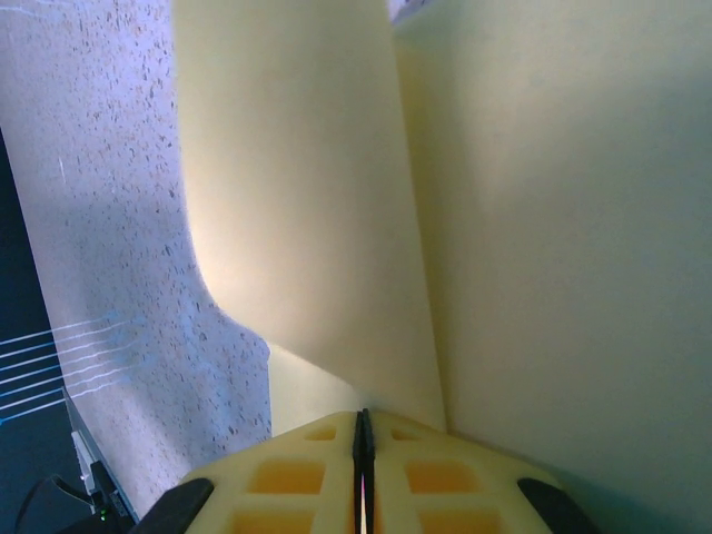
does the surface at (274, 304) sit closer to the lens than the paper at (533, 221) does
No
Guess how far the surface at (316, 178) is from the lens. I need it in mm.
78
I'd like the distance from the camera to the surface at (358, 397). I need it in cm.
9
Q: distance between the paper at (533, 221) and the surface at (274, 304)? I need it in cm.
6
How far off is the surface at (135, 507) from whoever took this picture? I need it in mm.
385
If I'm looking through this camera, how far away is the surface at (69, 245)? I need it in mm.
345
